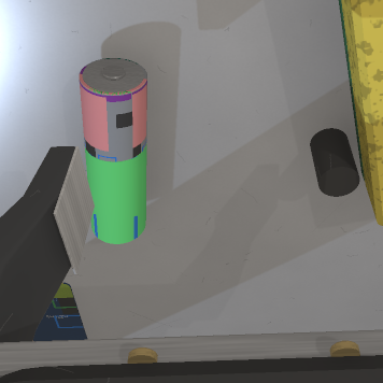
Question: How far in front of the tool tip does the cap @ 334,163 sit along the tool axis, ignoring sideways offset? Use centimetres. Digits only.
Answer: 3.0

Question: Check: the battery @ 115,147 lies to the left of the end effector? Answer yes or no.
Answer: yes

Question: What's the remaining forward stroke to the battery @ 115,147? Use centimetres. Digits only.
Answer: 2.7

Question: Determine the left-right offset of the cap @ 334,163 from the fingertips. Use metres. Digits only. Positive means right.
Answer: 0.033

